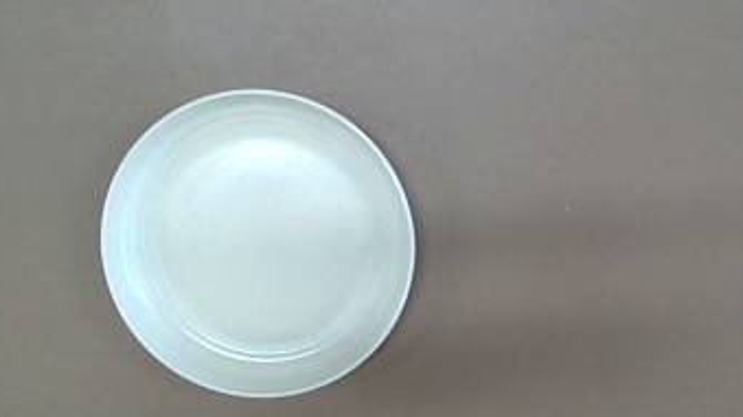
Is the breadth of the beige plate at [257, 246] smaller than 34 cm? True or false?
True.
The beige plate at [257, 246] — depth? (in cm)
55.5 cm.
